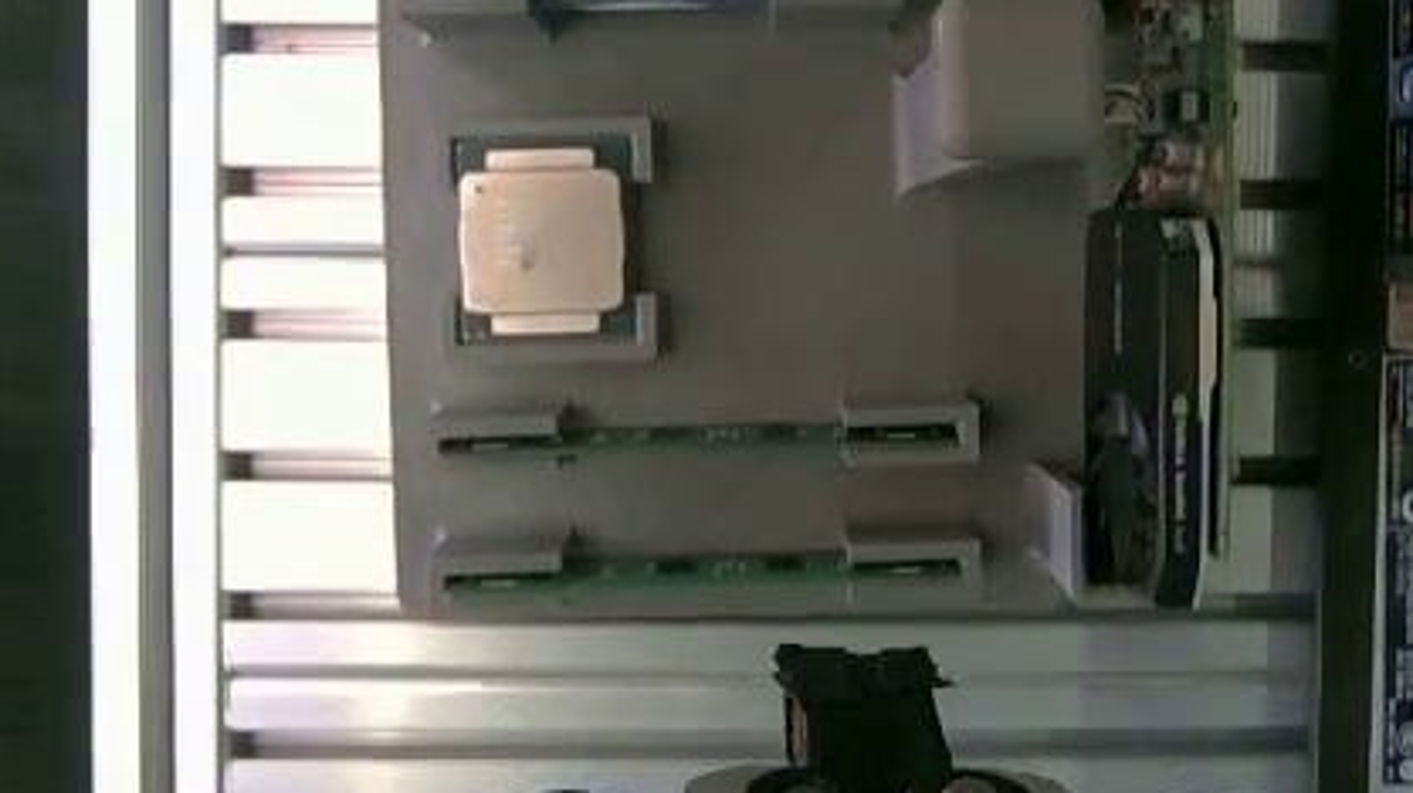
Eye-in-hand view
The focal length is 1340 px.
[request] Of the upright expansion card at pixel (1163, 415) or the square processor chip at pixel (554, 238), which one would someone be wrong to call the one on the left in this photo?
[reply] The upright expansion card
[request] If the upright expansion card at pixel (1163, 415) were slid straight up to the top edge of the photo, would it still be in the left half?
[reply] No
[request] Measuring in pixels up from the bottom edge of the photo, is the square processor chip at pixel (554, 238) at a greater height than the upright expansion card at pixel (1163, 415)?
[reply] Yes
